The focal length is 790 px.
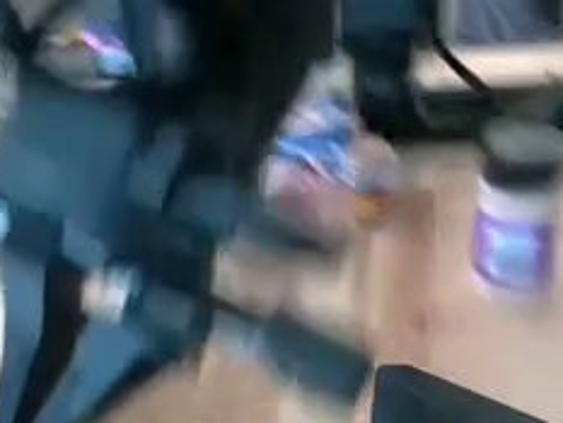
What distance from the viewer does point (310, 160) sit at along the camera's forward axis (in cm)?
66.0

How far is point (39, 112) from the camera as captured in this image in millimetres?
202

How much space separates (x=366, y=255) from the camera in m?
0.605

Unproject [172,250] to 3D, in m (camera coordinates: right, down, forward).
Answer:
(-0.032, 0.011, 0.232)

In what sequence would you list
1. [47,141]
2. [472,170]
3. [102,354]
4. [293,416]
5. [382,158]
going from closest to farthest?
[47,141] < [102,354] < [293,416] < [382,158] < [472,170]

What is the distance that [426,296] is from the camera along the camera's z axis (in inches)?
22.11

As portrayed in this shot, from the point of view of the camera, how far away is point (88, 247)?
236 mm

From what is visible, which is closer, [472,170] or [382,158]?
[382,158]

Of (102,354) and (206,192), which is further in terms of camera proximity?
(102,354)

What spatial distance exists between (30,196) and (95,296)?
0.237ft

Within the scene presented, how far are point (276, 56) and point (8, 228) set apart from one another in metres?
0.104

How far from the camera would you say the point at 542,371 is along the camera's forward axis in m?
0.500

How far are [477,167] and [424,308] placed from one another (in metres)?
0.178

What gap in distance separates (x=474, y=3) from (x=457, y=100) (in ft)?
4.941

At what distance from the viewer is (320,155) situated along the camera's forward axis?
0.657 m

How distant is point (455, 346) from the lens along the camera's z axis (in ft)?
1.709

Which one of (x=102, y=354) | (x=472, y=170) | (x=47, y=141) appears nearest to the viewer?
(x=47, y=141)

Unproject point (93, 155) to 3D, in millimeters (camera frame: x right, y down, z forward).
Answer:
(-48, -15, 199)

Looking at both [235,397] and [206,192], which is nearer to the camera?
[206,192]

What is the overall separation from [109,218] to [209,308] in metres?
0.053

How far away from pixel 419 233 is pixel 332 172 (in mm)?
89

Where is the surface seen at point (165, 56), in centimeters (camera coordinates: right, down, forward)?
(-3.6, -4.8, 24.5)

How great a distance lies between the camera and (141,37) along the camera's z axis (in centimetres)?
24.0
